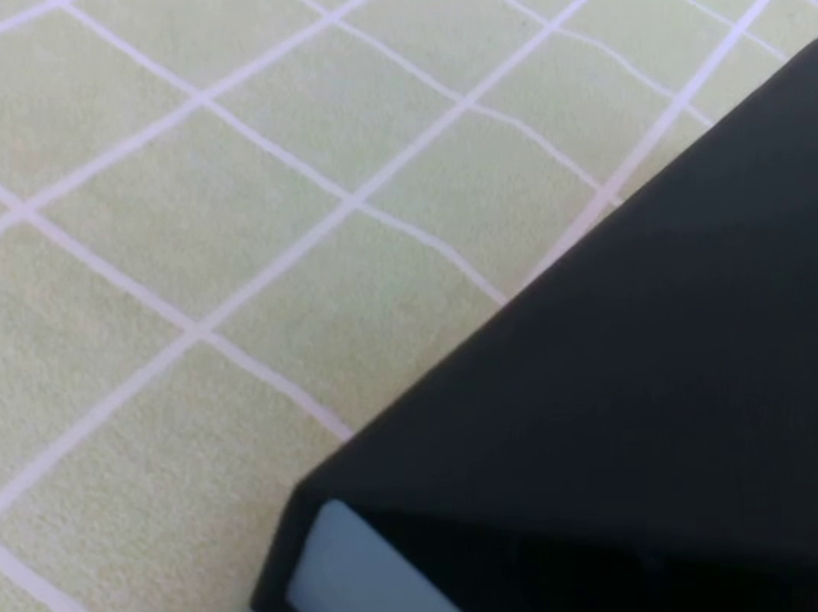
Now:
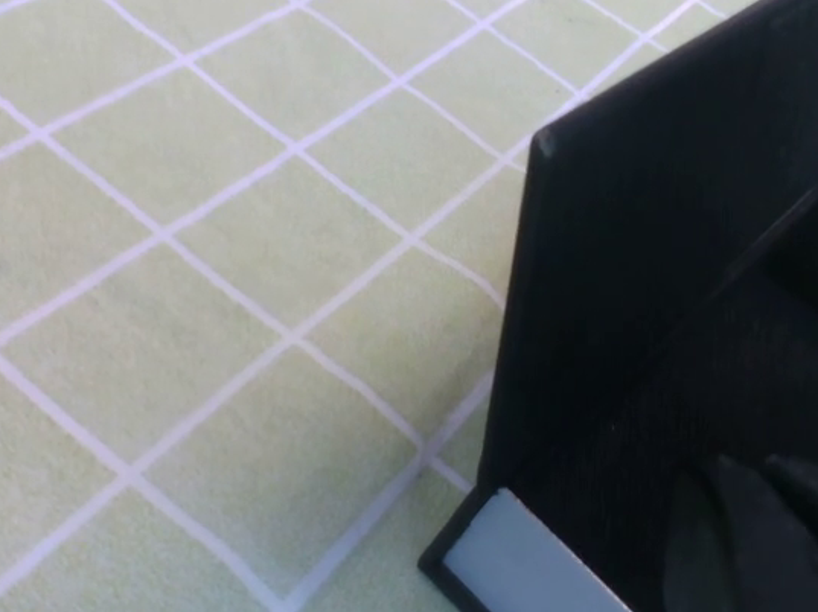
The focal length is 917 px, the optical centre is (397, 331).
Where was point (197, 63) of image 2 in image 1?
[75, 3]
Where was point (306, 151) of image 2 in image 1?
[216, 101]
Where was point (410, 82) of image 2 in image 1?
[345, 18]
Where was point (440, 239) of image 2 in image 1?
[390, 200]
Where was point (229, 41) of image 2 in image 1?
out of view
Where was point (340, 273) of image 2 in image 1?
[261, 247]
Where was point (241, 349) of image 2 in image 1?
[128, 350]
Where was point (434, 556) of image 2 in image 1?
moved
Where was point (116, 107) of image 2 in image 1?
out of view
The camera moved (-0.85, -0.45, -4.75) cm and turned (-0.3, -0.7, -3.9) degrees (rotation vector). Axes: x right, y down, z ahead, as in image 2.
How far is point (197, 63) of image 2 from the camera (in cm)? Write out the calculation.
Same point in image 1: (75, 3)
Lens distortion: small
With the camera's turn undone = (75, 3) rotated by (0.3, 0.7, 3.9) degrees = (110, -22)
Shift in x = 110 - 197 = -87 px
Pixels from centre = 110 - 397 = -287 px
Depth = (focal length × move right - pixels from centre × move ahead) / shift = (917 × (-0.85) - (-287) × (-4.75)) / (-87) = (-779.45 - 1363.25) / (-87) = -2142.7 / (-87) = 24.6 cm
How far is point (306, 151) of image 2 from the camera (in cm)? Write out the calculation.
Same point in image 1: (216, 101)
Lens distortion: small
With the camera's turn undone = (216, 101) rotated by (0.3, 0.7, 3.9) degrees = (244, 85)
Shift in y = 85 - 151 = -66 px
Pixels from centre = 85 - 331 = -246 px
Depth = (focal length × move down - pixels from centre × move ahead) / shift = (917 × (-0.45) - (-246) × (-4.75)) / (-66) = (-412.65 - 1168.5) / (-66) = -1581.15 / (-66) = 24.0 cm
